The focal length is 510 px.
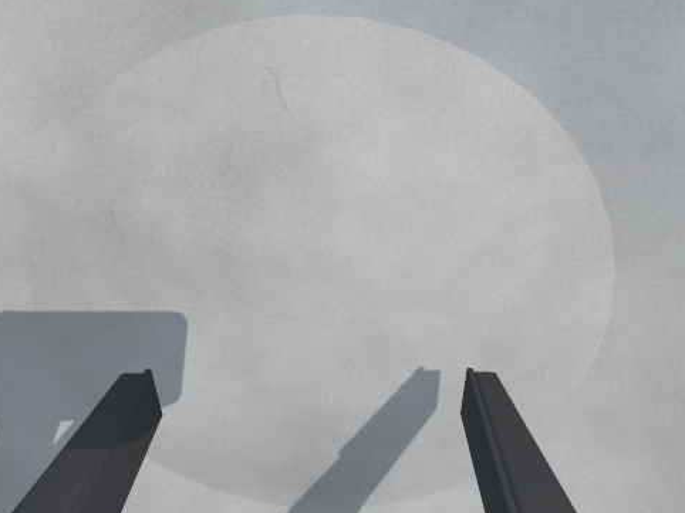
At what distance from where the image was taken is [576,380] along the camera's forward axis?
0.460ft

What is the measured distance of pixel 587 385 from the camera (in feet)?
0.460

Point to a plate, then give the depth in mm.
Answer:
[356,230], 119 mm

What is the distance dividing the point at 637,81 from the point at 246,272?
9.4 cm

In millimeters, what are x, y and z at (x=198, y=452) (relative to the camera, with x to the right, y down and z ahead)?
(-44, 60, 157)

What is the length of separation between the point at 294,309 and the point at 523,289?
5.8 cm

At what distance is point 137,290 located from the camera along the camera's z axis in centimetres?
12.9

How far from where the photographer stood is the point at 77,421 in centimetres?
14.9

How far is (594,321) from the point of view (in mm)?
130

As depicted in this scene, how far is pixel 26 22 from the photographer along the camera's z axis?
0.311 ft

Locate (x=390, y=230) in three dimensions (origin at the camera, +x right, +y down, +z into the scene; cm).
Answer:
(1.1, -0.6, 11.9)

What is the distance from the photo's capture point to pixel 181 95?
105 mm

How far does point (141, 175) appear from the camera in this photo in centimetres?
11.4
